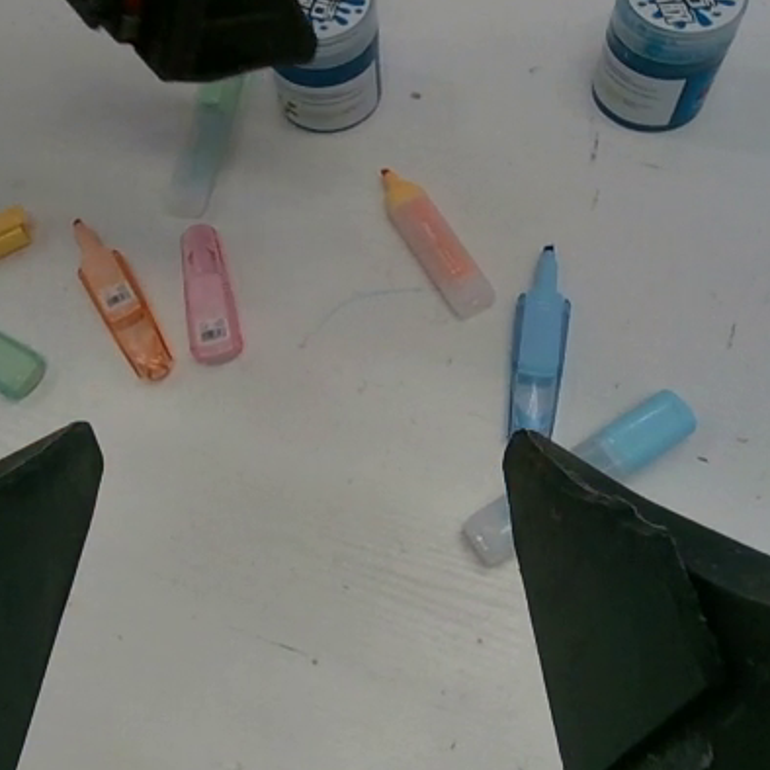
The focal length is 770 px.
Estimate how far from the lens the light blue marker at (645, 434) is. 348 millimetres.
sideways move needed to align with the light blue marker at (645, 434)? Right 148 millimetres.
